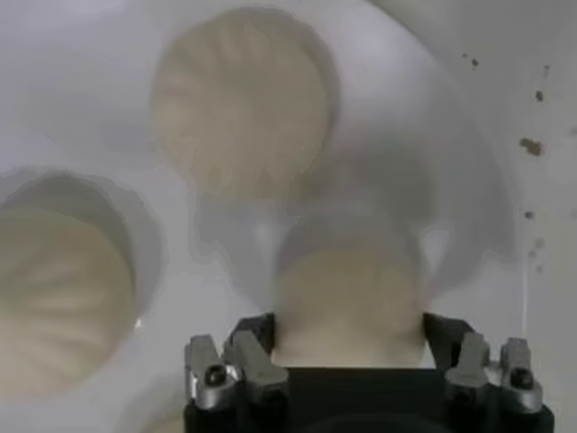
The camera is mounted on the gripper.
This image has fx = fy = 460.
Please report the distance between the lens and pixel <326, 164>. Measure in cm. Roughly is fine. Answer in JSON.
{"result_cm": 23}
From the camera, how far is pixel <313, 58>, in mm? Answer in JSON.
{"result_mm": 224}
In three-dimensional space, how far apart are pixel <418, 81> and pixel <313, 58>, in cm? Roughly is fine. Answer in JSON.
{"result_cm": 5}
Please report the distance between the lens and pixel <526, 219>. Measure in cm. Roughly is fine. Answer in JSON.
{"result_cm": 26}
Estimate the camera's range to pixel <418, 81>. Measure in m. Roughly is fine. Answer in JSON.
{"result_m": 0.22}
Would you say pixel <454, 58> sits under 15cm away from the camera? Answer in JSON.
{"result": false}
